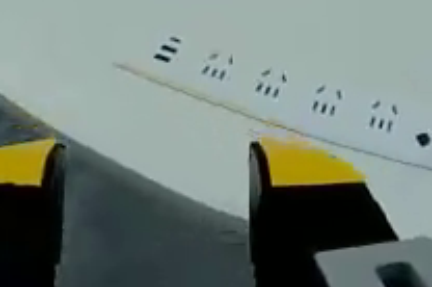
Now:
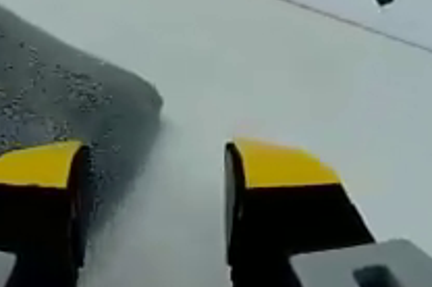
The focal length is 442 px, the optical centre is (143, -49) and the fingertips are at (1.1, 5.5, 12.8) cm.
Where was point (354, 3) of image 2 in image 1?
[400, 146]
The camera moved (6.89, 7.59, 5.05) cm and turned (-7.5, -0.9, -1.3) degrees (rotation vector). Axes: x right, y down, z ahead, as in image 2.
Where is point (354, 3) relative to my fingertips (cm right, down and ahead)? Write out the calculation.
Match in image 1: (400, 146)
Lens distortion: too large to triangulate
Depth by eye ≈ 19.3 cm
Right of the camera ≈ 10.1 cm
Down from the camera ≈ 2.5 cm
Offset = (right, down, depth) - fingertips = (10.1, 2.5, 19.3) - (1.1, 5.5, 12.8) = (9.0, -3.0, 6.5) cm
Between the fingers? no
